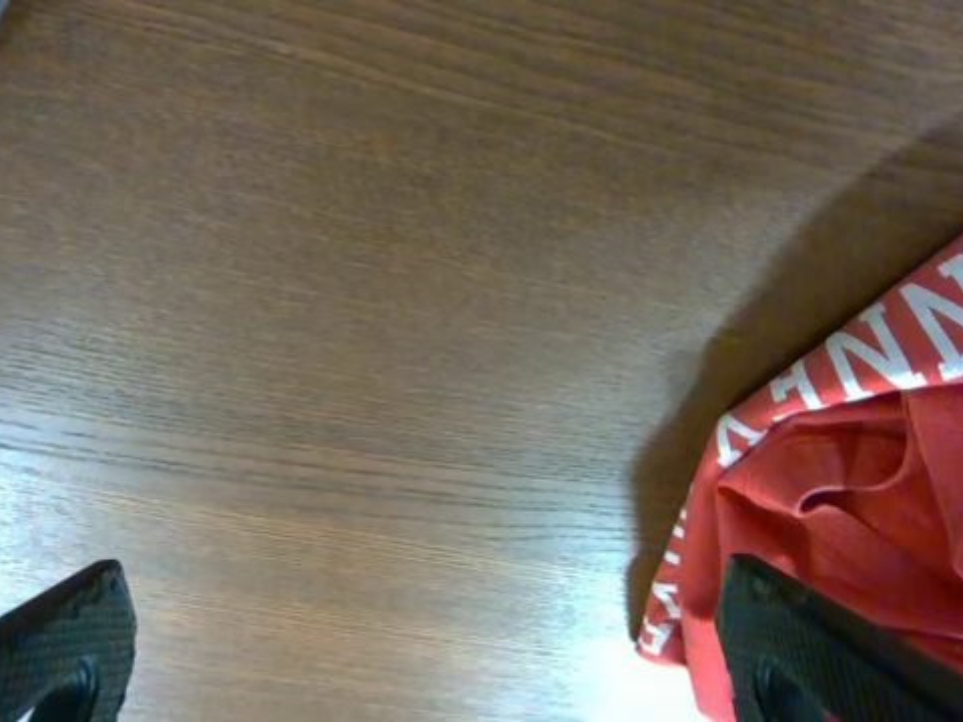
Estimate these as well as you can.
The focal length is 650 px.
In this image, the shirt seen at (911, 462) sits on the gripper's right.
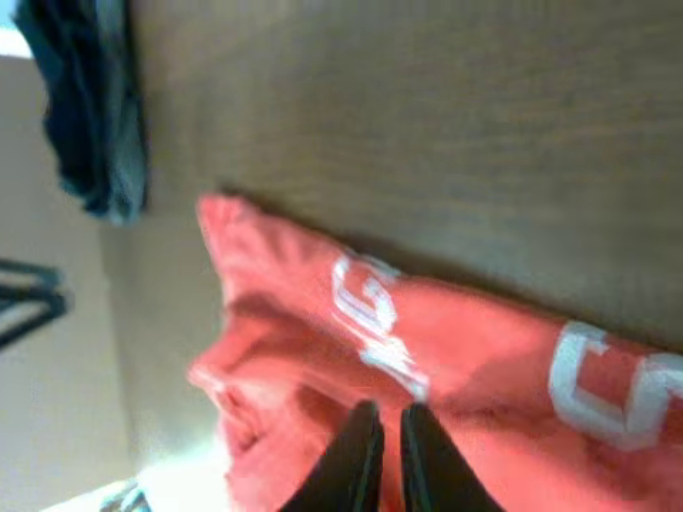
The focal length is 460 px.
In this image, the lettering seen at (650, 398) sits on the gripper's right.
